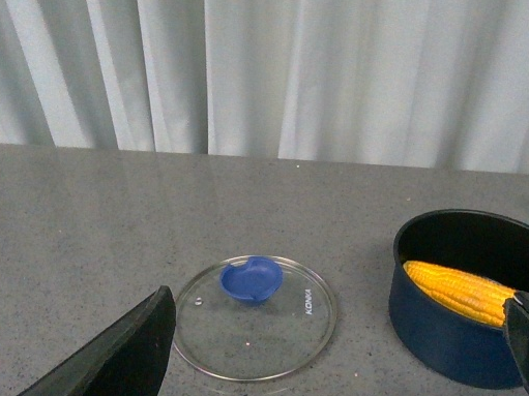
Please estimate the fingertips' distance from the lid near <235, 339>.
Answer:
12.3 inches.
